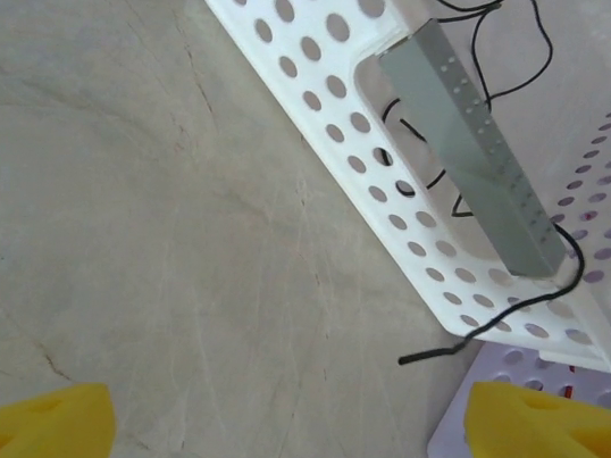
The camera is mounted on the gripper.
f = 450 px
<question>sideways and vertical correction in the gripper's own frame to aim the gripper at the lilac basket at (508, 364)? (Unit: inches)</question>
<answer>right: 4.1, down: 2.8</answer>
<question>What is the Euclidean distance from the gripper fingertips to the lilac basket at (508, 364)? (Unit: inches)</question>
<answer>6.2</answer>
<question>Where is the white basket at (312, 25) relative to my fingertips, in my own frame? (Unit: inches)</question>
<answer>right: 0.3, up: 2.8, forward: 3.2</answer>
